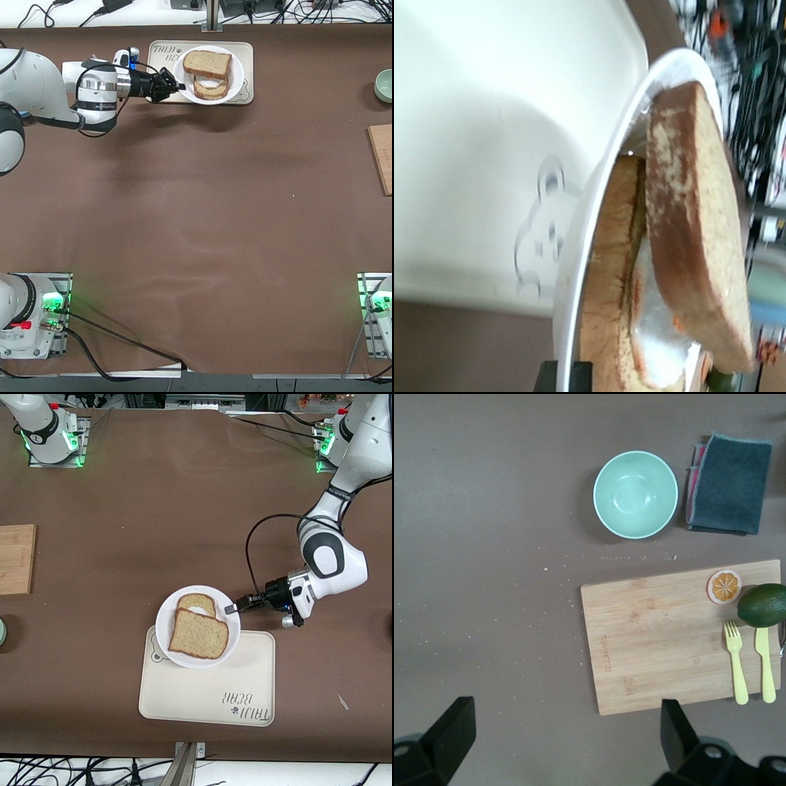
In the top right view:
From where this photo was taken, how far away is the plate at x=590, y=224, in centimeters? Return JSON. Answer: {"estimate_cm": 13.3}
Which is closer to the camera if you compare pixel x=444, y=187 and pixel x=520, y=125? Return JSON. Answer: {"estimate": "pixel x=444, y=187"}
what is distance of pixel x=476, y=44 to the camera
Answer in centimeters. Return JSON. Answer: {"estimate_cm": 25.1}
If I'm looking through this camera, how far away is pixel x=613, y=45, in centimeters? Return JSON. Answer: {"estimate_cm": 39.9}
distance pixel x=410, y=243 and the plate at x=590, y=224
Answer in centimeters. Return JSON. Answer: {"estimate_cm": 12.8}
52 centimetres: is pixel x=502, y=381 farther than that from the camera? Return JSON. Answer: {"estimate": false}
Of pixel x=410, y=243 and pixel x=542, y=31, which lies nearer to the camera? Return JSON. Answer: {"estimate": "pixel x=410, y=243"}
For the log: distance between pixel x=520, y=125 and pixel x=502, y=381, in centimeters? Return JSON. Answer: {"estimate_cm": 17.8}
